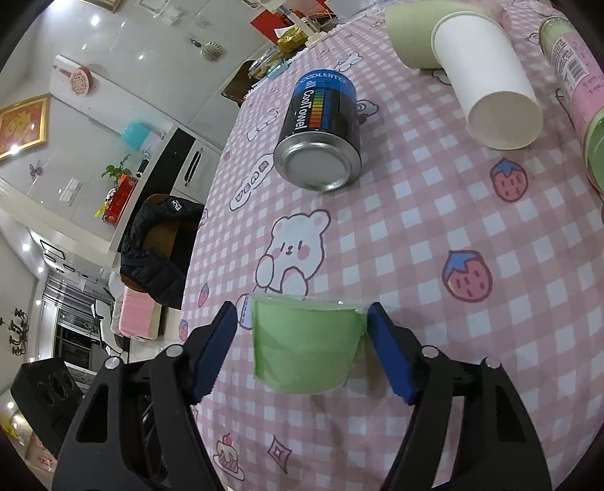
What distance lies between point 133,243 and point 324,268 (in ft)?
2.933

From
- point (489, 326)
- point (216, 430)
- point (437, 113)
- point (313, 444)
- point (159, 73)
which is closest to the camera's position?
point (489, 326)

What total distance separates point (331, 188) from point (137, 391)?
178 millimetres

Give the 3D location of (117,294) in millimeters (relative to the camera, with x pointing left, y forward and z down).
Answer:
(2825, 2727, 746)

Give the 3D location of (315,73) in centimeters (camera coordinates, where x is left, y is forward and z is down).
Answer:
(-1.3, 17.3, -16.0)

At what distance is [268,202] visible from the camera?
25.0 cm

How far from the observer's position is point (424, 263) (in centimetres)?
11.8

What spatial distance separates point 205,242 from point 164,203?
0.714 meters

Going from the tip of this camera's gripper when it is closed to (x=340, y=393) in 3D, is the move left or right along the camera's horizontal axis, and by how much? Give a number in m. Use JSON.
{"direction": "right", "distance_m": 0.023}

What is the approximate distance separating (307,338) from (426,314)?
0.214ft

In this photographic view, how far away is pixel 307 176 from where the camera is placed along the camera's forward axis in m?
0.169

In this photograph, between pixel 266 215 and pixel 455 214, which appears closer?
pixel 455 214

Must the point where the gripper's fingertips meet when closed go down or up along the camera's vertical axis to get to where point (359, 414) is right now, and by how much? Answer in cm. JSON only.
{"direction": "down", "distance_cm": 5.9}

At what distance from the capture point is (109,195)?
86.9cm

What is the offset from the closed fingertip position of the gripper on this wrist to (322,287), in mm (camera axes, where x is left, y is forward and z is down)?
(-14, 31, -8)

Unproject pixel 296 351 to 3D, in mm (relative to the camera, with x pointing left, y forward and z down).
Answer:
(2, 91, 44)

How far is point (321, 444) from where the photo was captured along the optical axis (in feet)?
0.353

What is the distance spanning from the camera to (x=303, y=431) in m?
0.119

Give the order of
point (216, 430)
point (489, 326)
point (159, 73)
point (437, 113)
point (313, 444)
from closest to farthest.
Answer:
point (489, 326) < point (313, 444) < point (437, 113) < point (216, 430) < point (159, 73)

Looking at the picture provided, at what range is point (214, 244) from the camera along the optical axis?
308 mm

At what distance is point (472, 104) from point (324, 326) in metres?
0.136

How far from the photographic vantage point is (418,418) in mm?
44

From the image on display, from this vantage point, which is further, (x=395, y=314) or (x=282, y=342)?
(x=395, y=314)

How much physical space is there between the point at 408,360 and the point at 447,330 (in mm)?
45

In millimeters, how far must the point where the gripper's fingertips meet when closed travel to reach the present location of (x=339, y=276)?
39

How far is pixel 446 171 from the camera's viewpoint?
12.5 centimetres
